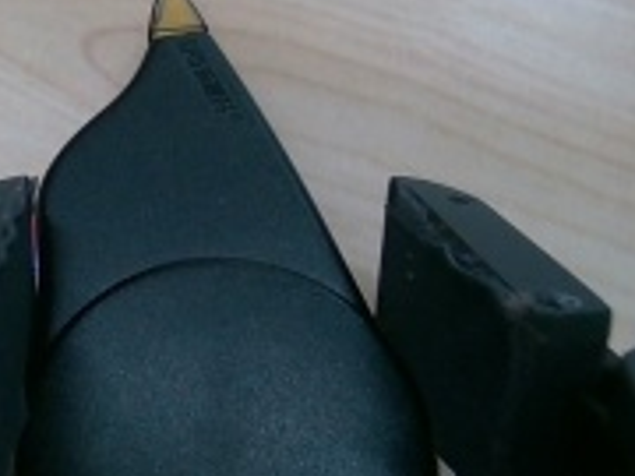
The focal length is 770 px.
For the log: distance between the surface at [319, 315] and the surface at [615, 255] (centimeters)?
5.7
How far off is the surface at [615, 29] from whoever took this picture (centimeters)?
14.6
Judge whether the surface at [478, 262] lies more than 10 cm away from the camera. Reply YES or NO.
NO
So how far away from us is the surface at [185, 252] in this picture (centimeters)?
9.1
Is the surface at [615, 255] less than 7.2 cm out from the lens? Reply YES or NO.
NO
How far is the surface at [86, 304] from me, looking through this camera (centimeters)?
8.6
